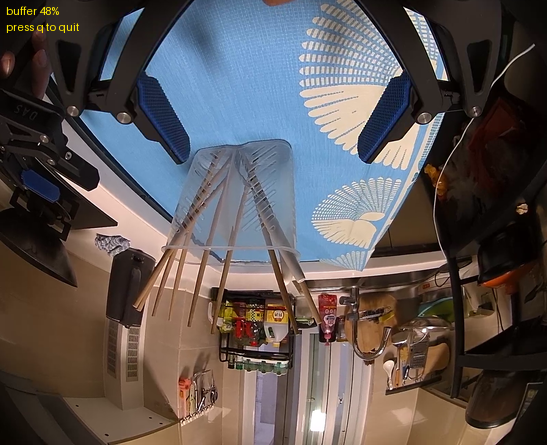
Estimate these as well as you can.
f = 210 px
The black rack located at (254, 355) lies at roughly 956 mm from the camera.
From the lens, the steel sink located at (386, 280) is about 967 mm away.
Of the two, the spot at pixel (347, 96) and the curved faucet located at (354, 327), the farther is the curved faucet located at (354, 327).
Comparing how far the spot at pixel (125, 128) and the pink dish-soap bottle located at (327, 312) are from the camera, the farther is the pink dish-soap bottle located at (327, 312).
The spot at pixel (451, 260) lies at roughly 509 mm from the camera.
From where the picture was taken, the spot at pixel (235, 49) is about 154 mm away.
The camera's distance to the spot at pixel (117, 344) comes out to 612 mm.
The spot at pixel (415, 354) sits 820 mm from the camera.
